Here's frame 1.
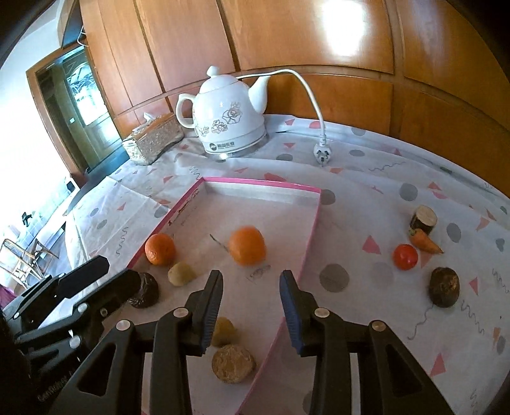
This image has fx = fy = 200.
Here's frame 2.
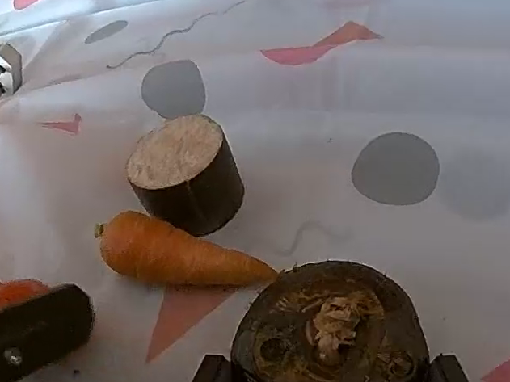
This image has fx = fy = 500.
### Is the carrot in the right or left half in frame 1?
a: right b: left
a

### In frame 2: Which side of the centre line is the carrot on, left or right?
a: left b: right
a

